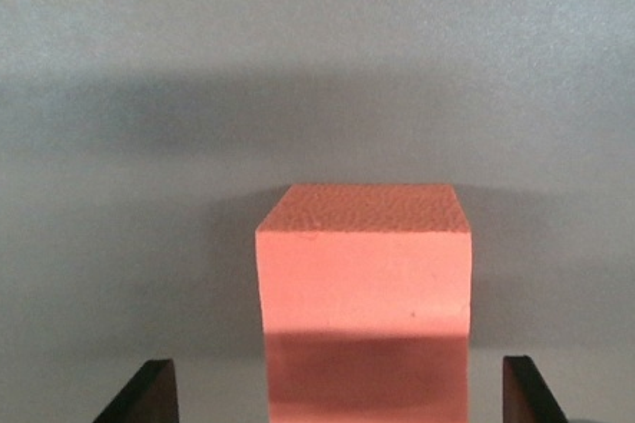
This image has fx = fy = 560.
Query: By how much, and which way, is the orange cube at pixel <363, 306> off to the side of the gripper? Roughly is fine. Don't use digits.
Result: right seven millimetres
Query: wrist cam: the orange cube at pixel <363, 306> above or below the jaws' center line, how far
Roughly is fine. Don't use digits.
Result: up twenty-one millimetres
